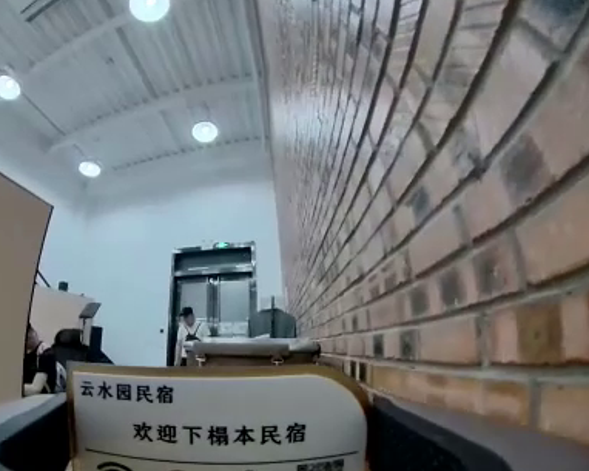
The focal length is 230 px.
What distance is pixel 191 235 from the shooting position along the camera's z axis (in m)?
4.81

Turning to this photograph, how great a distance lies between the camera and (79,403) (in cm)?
4.3

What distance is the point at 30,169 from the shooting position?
3036mm

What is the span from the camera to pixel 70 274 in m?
3.77

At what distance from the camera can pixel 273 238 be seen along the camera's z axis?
4899mm

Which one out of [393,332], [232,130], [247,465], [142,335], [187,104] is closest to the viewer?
[247,465]

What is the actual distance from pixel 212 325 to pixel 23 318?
3.88 meters

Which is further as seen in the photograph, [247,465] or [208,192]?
[208,192]

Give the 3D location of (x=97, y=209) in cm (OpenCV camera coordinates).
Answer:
(-509.8, -98.3, 484.9)

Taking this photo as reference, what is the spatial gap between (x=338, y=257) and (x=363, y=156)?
1.097 ft

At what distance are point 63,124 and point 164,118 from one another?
2401 mm

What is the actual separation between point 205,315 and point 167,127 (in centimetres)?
445.0

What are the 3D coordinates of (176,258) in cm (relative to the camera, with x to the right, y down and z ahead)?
(-255.8, 44.3, 465.1)

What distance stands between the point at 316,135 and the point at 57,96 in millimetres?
5757

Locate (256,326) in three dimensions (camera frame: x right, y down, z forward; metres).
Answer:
(-0.322, 0.837, 2.032)

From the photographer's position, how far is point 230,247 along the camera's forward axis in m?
4.79

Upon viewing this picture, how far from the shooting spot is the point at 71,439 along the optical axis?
0.114ft

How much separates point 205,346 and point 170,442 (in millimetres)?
621

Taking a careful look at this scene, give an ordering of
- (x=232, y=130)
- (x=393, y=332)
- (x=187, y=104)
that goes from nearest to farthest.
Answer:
(x=393, y=332), (x=187, y=104), (x=232, y=130)

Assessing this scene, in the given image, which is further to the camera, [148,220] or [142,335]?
[148,220]

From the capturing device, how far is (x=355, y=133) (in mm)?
558

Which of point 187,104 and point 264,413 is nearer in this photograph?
point 264,413

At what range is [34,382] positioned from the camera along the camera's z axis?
668 mm
